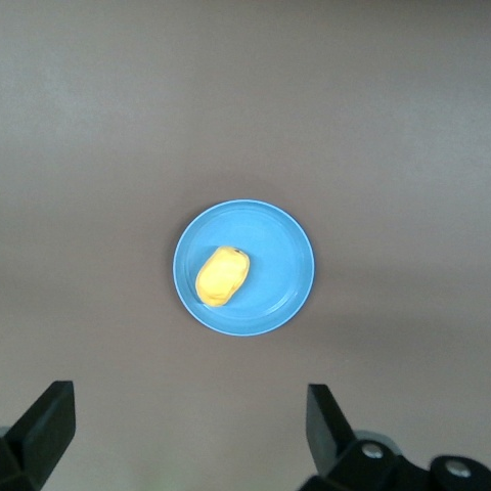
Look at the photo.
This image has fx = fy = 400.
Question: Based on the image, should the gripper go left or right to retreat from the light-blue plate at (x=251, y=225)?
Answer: Left.

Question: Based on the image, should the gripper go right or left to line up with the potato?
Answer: Right.

